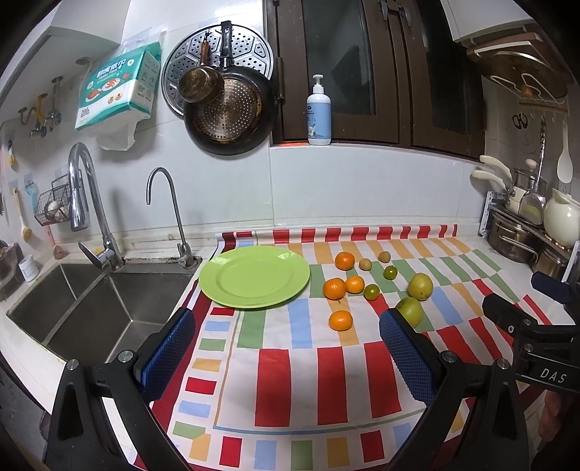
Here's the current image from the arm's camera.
(1) Depth of the point at (233, 247) from the viewer?
Options: 58.5 cm | 108.5 cm
Solution: 58.5 cm
(2) Determine the distance from the point at (233, 247) to the point at (288, 225).
Options: 15.6 cm | 9.4 cm | 5.6 cm | 26.0 cm
Solution: 15.6 cm
(3) Quick one: depth of the point at (183, 405)?
Options: 7.2 cm | 12.0 cm | 33.3 cm | 20.0 cm
Solution: 20.0 cm
(4) How far is the point at (331, 91) from where the picture was taken?
Options: 33.7 cm | 72.5 cm | 49.5 cm | 106.2 cm
Solution: 49.5 cm
(5) What's the z-distance of the point at (208, 255) from the camera?
Options: 55.1 cm | 14.3 cm | 28.0 cm | 108.2 cm
Solution: 55.1 cm
